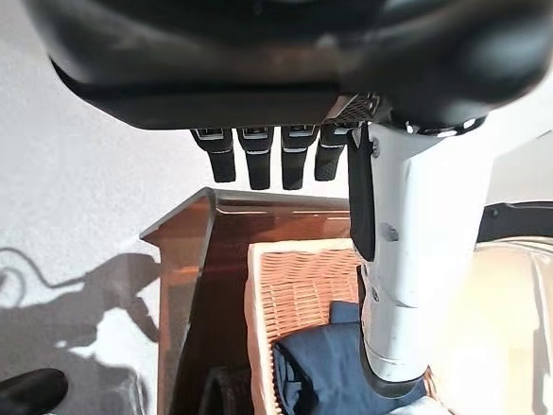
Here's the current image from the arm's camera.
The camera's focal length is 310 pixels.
Operator: Could you tell me how far apart the blue cloth at pixel 333,372 and the basket at pixel 295,287 really are?
Robot: Measured in 3D, the distance from the blue cloth at pixel 333,372 to the basket at pixel 295,287 is 83 mm.
Operator: Could you tell me how far apart the point at 312,258 and the point at 59,226 really are?
Robot: Measured in 3D, the distance from the point at 312,258 to the point at 59,226 is 482 mm.
Operator: Could you tell me how far apart the point at 16,371 and the point at 65,166 really are?
Robot: Measured in 3D, the distance from the point at 16,371 to the point at 65,166 is 346 mm.
Operator: Could you tell me how far apart the point at 277,300 and the point at 7,278 really are?
Robot: Measured in 3D, the distance from the point at 277,300 to the point at 7,278 is 453 mm.
Operator: Which one is deeper in the image, the point at 16,371 or the basket at pixel 295,287?
Robot: Given the basket at pixel 295,287 and the point at 16,371, the farther one from the lens is the point at 16,371.
Operator: What distance is the blue cloth at pixel 333,372 from the camera at?
Robot: From where the picture was taken, the blue cloth at pixel 333,372 is about 261 mm away.
Operator: Please tell me the depth of the point at 7,278 as seen from the camera.
Robot: Looking through the camera, the point at 7,278 is about 470 mm away.
